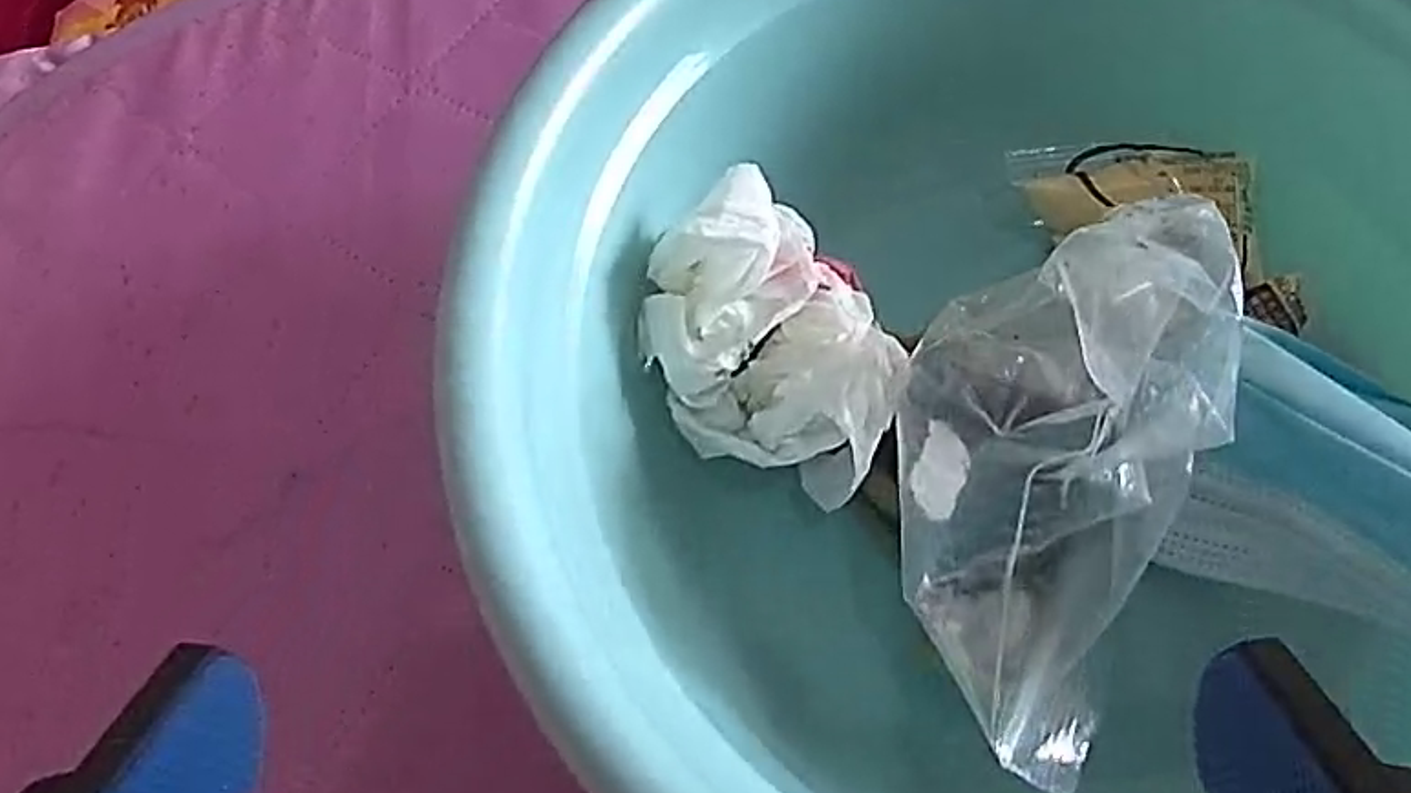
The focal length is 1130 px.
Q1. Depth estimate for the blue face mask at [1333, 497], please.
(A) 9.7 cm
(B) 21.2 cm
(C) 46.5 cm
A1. B

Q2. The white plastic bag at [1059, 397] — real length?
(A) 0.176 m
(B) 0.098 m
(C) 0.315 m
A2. B

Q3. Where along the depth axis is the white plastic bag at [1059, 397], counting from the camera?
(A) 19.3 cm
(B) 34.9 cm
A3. A

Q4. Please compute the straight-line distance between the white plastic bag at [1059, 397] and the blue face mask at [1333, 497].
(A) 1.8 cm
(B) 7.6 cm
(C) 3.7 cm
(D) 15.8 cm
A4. B

